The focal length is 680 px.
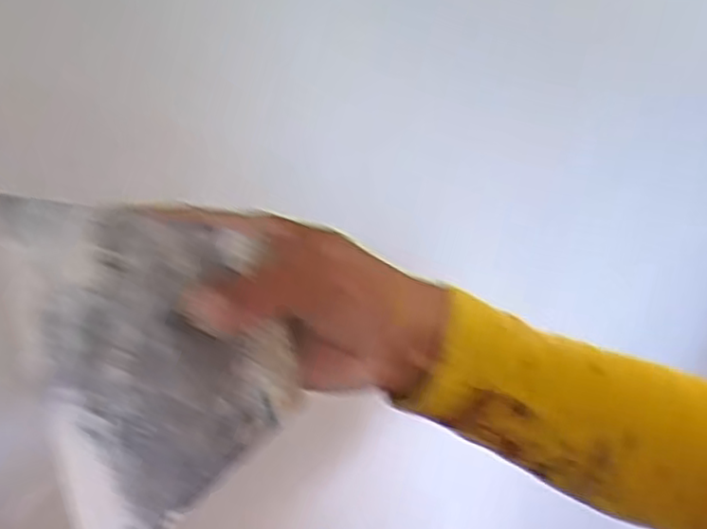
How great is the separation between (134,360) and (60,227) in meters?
0.056

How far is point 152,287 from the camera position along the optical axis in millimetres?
268

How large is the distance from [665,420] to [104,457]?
0.293 m

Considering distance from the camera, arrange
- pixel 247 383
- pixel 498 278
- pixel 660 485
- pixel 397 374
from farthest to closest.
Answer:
pixel 498 278 → pixel 660 485 → pixel 397 374 → pixel 247 383

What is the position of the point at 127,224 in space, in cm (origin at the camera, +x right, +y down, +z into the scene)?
(-8.8, -1.5, 26.7)

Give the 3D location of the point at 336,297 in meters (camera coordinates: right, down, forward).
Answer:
(-0.007, 0.014, 0.285)

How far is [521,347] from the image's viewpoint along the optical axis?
0.352 metres

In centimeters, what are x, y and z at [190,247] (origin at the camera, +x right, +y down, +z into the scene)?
(-6.6, -0.7, 27.9)

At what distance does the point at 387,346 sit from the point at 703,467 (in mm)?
199

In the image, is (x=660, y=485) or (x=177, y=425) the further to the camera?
(x=660, y=485)

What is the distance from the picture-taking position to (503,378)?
1.129ft

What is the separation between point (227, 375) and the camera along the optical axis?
281mm

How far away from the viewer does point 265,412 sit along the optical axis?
0.945 ft

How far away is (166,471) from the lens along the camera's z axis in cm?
26.3

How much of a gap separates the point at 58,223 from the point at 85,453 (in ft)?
0.279

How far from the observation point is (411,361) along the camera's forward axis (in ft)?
1.080

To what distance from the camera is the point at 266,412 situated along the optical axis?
288 mm

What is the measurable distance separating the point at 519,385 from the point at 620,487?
0.087m

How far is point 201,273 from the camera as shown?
27.9 cm

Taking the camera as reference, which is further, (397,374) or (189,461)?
(397,374)

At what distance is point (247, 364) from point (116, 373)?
0.053 m

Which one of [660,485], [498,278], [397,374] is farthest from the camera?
[498,278]

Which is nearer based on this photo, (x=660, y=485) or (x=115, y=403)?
(x=115, y=403)
